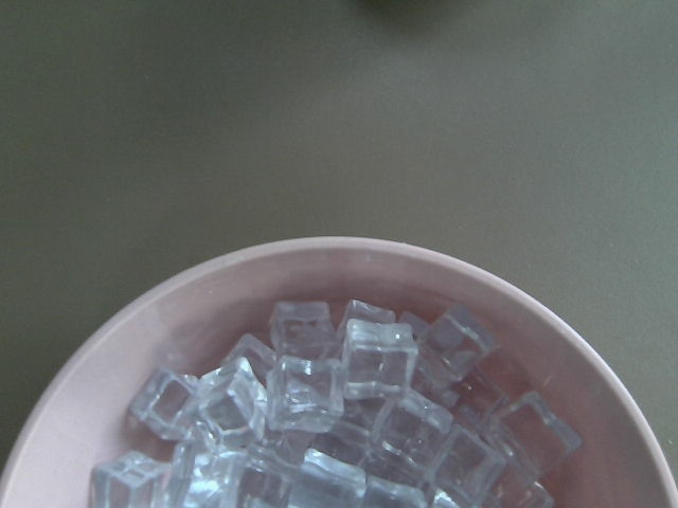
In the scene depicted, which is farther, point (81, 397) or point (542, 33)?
point (542, 33)

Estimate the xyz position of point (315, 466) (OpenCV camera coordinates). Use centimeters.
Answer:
(-0.9, 8.0, 18.4)

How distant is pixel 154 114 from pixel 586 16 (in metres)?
0.22

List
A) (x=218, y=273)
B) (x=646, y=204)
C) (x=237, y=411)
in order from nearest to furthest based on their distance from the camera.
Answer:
(x=218, y=273)
(x=237, y=411)
(x=646, y=204)

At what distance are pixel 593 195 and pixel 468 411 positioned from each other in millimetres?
124

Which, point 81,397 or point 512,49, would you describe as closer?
point 81,397

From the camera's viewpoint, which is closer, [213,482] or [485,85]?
[213,482]

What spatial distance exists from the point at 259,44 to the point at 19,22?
0.412 ft

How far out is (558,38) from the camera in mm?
244

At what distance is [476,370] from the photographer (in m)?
0.19

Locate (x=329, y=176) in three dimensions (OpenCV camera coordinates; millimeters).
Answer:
(-5, -38, 243)

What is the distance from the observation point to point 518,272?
0.24 meters

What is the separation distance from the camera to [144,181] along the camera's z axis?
24.5cm

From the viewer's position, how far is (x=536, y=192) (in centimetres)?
24.0

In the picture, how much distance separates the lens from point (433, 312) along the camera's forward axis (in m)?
0.19

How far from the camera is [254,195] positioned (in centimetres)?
24.3

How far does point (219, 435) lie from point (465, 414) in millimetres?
96

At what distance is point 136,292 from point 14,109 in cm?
11.4

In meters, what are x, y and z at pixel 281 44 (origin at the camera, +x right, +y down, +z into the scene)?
(-0.030, -0.105, 0.247)

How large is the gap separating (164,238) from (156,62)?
0.295 feet

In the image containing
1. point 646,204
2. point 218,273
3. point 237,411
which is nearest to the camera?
point 218,273

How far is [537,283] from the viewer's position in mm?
237

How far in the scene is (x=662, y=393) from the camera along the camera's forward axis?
9.13 inches
